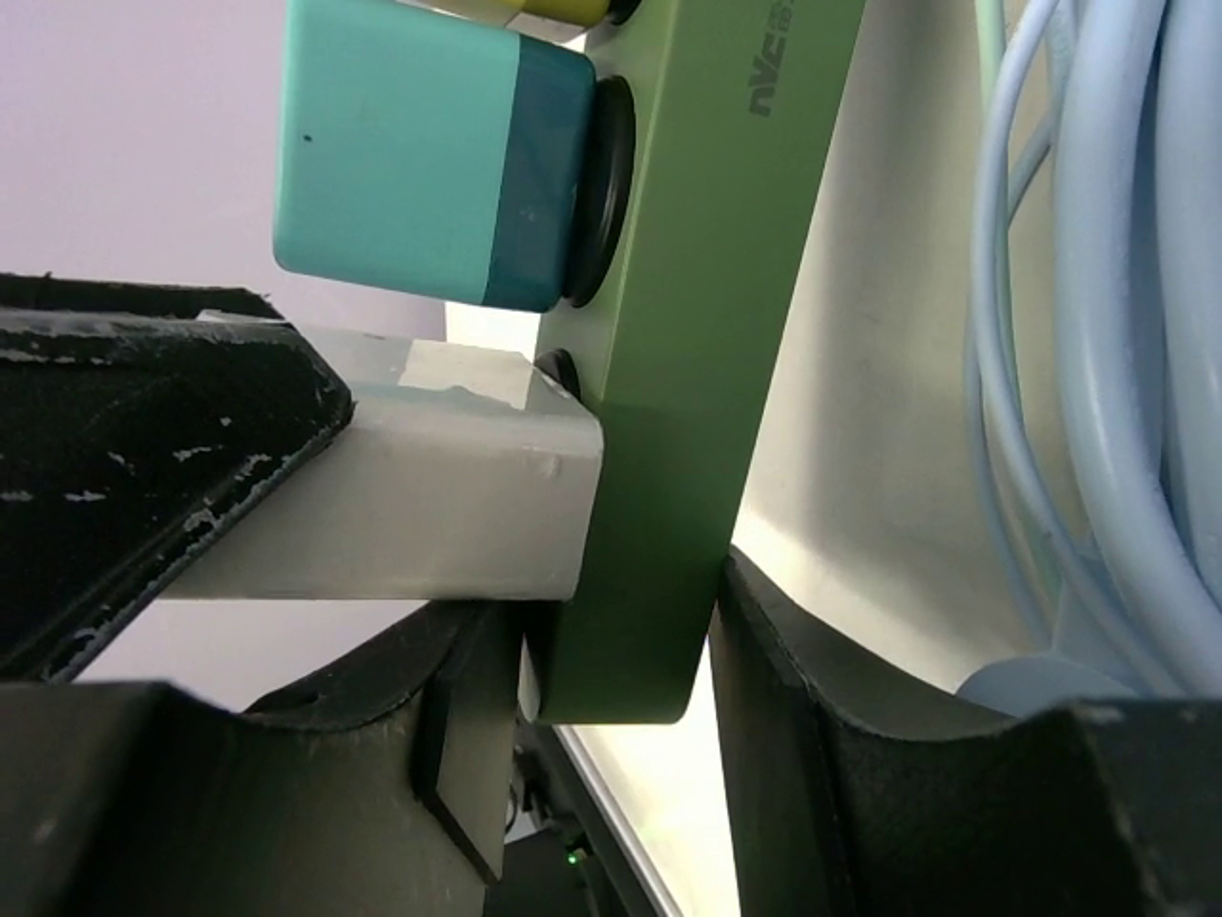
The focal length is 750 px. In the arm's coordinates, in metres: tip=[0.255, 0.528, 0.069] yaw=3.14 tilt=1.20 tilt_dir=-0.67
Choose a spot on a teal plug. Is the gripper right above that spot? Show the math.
Teal plug: at (434, 125)
Going straight down, the gripper lands at: (835, 521)
Error right in the image ~ 0.008 m, after correcting for the viewing angle (in raw pixels, the point is left of the landing spot)
Error up in the image ~ 0.076 m
Image right, in the arm's axes = (cos(yaw), sin(yaw)) = (cos(3.14), sin(3.14)) = (-1.000, 0.002)
Image up, in the arm's axes = (-sin(yaw), cos(yaw)) = (-0.002, -1.000)
Move = error right * image right + error up * image up = 0.008 * (-1.000, 0.002) + 0.076 * (-0.002, -1.000) = (-0.008, -0.076) m
Target = tip + move = (0.255, 0.528) + (-0.008, -0.076) = (0.247, 0.452) m
Length of the move = sqrt((-0.008)**2 + (-0.076)**2) = 0.076 m
Lined up (within 0.02 m)? 0.076 >= 0.02, so no
